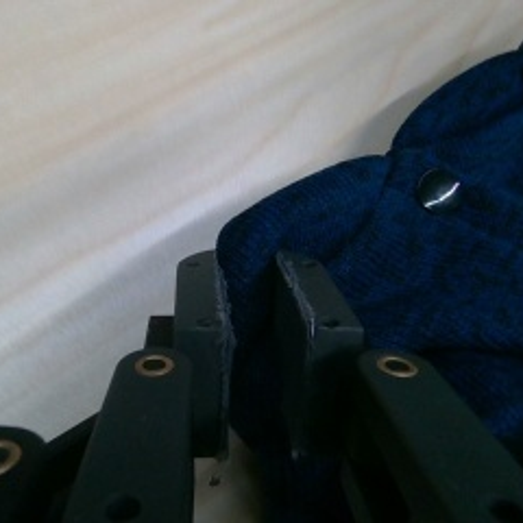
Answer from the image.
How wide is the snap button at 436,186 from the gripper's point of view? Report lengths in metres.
0.011 m
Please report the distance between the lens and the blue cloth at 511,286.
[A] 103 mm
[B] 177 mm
A
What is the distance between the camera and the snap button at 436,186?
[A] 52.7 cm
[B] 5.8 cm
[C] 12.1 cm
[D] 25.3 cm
C
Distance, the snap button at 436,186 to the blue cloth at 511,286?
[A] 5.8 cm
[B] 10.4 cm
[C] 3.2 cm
C
